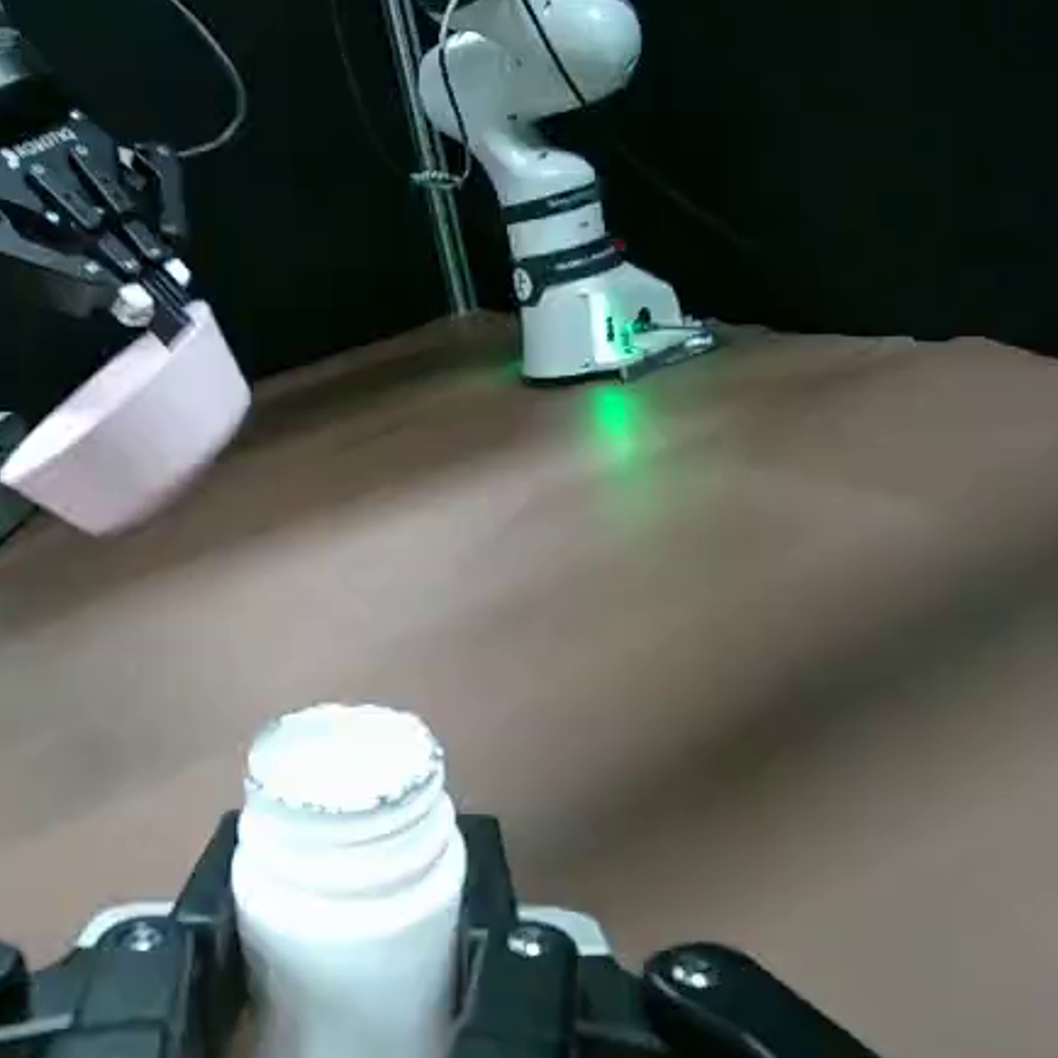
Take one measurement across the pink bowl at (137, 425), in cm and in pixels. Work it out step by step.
Real span ≈ 9.7 cm
Edges: (50, 509), (230, 351)
Span in the image = √((230 - 50)² + (509 - 351)²) = 240 px
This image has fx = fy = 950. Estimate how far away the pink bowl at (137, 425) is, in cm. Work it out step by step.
Depth = focal length · real span / span in the image = 950 · 9.7 / 240 = 38.4 cm
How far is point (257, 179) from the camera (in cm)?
155.0
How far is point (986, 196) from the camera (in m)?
0.796
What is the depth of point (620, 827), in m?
0.400
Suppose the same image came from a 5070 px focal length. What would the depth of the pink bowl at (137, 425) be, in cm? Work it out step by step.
Depth = focal length · real span / span in the image = 5070 · 9.7 / 240 = 204.9 cm
